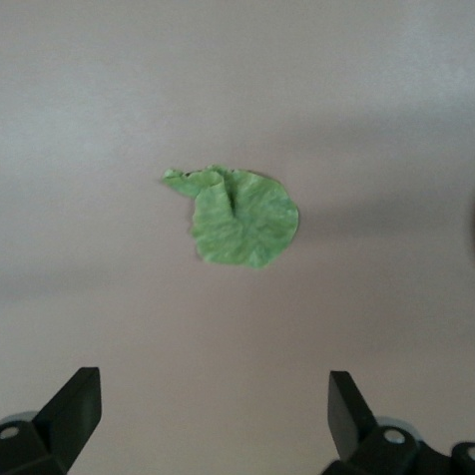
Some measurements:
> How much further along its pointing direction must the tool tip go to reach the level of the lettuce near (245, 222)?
25.8 cm.
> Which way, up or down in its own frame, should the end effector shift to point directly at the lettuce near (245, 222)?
Up.
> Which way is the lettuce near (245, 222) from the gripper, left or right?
Right.
